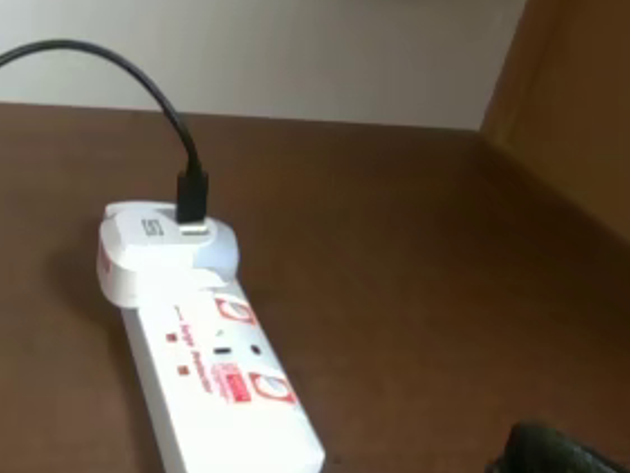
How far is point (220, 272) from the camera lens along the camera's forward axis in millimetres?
375

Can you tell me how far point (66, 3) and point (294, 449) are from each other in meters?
0.412

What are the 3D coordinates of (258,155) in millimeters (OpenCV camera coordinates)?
(-48, -68, 617)

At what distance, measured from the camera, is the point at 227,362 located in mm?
343

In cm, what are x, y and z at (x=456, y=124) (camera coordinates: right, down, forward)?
(14.3, -11.9, 80.4)

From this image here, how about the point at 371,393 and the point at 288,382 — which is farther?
the point at 371,393

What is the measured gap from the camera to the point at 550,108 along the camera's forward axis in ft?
2.441

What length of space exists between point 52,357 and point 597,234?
1.582ft

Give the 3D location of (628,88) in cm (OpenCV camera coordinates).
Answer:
(25.7, -12.6, 67.2)

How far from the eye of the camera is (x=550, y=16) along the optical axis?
0.741m

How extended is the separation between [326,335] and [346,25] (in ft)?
1.163

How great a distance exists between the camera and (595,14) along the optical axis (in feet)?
2.288

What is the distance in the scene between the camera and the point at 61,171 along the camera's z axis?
0.504 m

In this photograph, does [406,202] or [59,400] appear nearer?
[59,400]

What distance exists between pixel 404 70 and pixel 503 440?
429 millimetres

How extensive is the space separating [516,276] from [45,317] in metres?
0.338

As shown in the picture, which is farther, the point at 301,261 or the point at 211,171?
the point at 211,171

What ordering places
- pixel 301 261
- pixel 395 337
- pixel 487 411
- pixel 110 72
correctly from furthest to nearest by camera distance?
pixel 110 72, pixel 301 261, pixel 395 337, pixel 487 411

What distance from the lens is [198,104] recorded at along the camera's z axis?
65.6 cm

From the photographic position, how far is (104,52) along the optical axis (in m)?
0.337

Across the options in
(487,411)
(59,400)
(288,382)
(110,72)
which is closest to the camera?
(59,400)

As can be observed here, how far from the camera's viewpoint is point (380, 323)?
1.503 ft

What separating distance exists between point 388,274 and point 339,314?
0.072 meters
